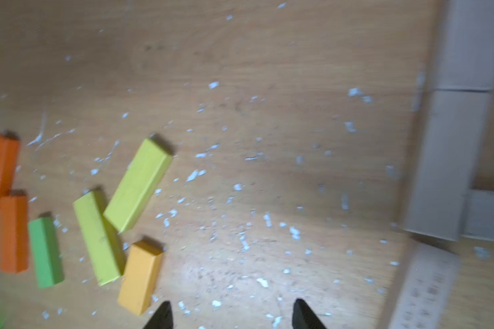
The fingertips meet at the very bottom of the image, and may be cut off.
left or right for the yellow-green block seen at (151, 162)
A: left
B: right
A
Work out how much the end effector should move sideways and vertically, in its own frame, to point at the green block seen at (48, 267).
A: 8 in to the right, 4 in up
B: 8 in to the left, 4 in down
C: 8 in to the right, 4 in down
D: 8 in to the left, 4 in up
B
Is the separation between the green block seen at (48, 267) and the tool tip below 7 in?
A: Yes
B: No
B
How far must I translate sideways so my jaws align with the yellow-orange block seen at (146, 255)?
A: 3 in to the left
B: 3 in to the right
A
